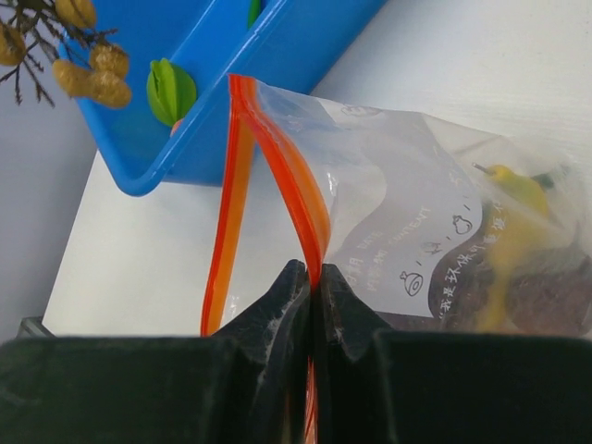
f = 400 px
Please report the distance between the lens and pixel (x=182, y=53).
Answer:
The camera is 22.8 in from pixel (x=182, y=53).
For this image, determine the depth of pixel (x=35, y=292).
Answer:
Looks like 27.8 in.
Distance from pixel (x=182, y=53) to pixel (x=540, y=32)?
Answer:
Looks like 18.1 in.
Is pixel (x=110, y=317) nearer to the camera than pixel (x=306, y=291), or the other way round?
Answer:
pixel (x=306, y=291)
depth of pixel (x=58, y=308)
Answer:
About 25.9 in from the camera.
depth from camera for pixel (x=109, y=145)
Answer:
It's 16.5 in away.
Estimate how far from the lens pixel (x=540, y=32) is.
Answer:
That's 12.6 in.
What is the true 3D distance from pixel (x=109, y=145) to pixel (x=35, y=292)?
Answer:
Straight line: 17.1 in.
